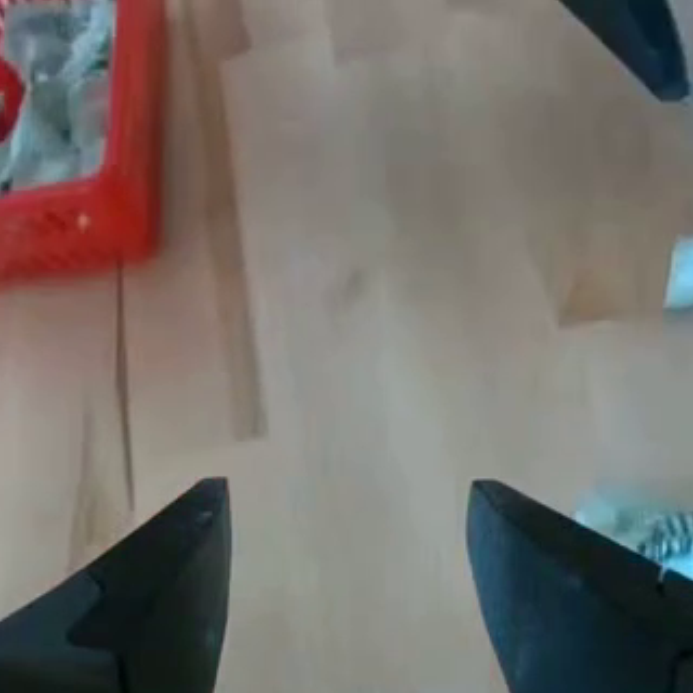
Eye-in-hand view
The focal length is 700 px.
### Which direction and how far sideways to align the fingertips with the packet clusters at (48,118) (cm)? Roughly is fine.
10 left

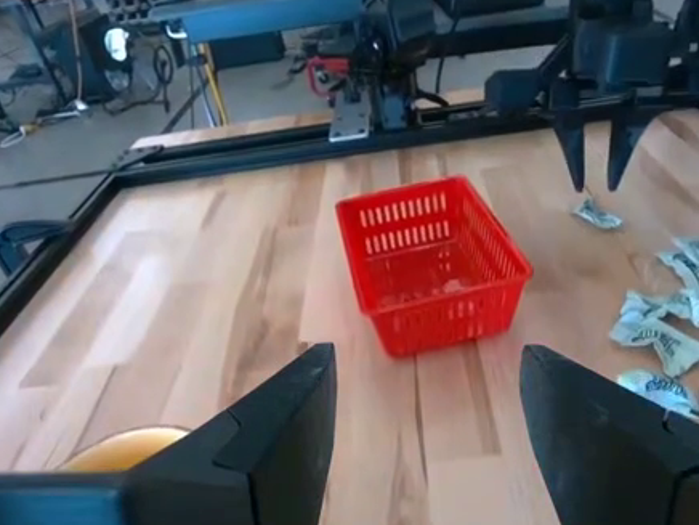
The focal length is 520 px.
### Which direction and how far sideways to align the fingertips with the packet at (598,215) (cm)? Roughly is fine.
18 right

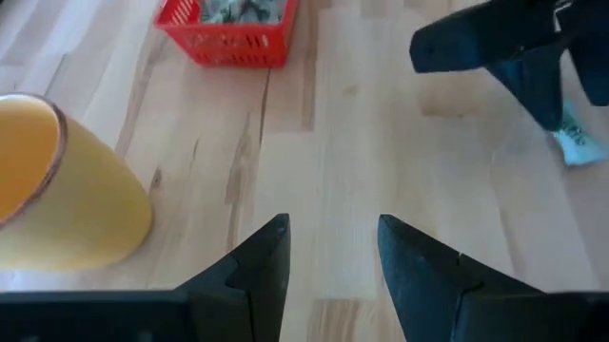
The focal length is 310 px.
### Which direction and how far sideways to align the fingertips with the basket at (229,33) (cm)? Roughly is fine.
7 left

